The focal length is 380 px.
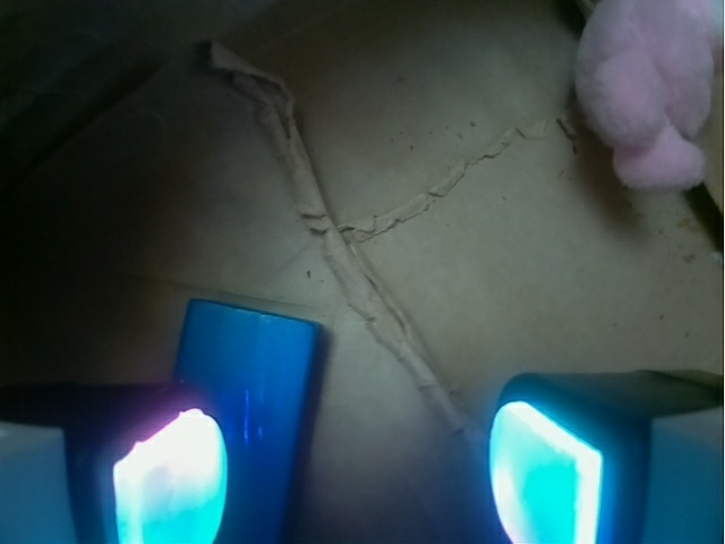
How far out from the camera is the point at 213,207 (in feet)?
0.36

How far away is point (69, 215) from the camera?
109 millimetres

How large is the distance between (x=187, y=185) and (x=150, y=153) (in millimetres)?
16

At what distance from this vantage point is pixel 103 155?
0.365 feet

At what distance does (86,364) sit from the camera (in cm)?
10.4

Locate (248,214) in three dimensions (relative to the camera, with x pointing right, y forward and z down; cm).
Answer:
(-2.8, 11.1, -1.9)

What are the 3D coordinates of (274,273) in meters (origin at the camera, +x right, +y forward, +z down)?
(-0.020, 0.109, -0.001)

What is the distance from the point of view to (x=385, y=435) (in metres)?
0.10

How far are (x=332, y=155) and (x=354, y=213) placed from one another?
0.02 m

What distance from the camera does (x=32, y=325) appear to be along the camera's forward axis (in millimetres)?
105

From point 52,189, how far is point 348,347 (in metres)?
0.10

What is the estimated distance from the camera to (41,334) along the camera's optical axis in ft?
0.34

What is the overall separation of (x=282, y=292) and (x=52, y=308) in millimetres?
69

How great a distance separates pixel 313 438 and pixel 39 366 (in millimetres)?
84

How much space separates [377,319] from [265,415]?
3.9 centimetres

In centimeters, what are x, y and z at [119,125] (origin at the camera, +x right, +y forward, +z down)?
(-7.0, 11.2, -4.8)

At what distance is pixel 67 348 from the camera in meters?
0.10

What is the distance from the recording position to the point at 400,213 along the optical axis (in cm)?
11.0
